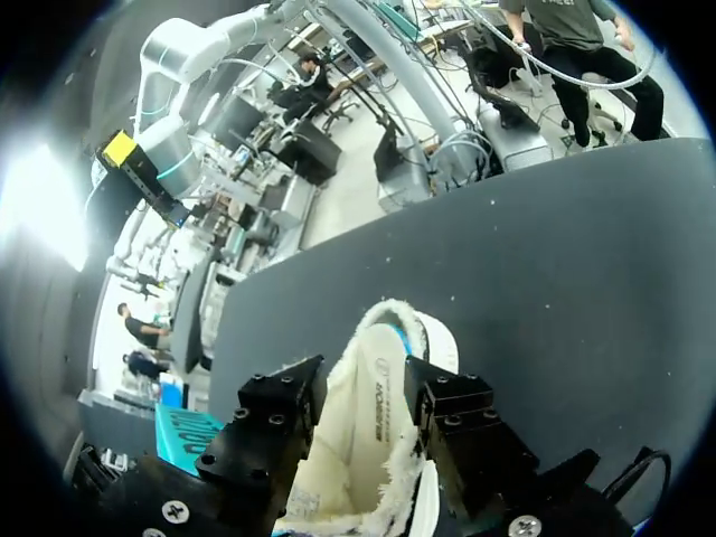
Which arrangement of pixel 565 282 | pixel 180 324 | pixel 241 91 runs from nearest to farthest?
pixel 565 282 → pixel 180 324 → pixel 241 91

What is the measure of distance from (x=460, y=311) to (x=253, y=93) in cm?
543.1

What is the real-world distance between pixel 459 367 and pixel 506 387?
0.043m

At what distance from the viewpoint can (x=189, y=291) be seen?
131.8cm

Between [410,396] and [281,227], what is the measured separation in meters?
2.091

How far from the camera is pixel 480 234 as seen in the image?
0.196m

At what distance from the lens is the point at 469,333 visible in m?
0.172

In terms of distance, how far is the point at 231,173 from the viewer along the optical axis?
6.309 feet

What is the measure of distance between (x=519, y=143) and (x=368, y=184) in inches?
45.05

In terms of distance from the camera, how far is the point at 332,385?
0.161m

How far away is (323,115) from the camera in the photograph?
2.806 metres

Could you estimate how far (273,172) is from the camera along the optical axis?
2.072 metres

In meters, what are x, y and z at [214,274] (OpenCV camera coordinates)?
(-0.803, -0.004, 1.081)

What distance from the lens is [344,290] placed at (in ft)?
0.934

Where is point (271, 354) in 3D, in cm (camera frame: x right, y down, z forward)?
(-14.7, 12.4, 33.9)

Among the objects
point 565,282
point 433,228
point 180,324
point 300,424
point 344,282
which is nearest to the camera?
point 300,424

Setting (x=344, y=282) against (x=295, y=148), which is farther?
(x=295, y=148)

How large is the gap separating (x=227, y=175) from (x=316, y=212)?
0.926 m

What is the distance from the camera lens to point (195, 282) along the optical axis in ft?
3.971

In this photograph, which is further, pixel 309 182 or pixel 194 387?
pixel 309 182

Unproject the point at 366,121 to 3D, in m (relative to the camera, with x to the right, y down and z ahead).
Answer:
(0.017, -1.655, 2.159)

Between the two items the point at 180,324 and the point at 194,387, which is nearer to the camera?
the point at 194,387

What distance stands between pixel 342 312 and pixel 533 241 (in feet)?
0.695
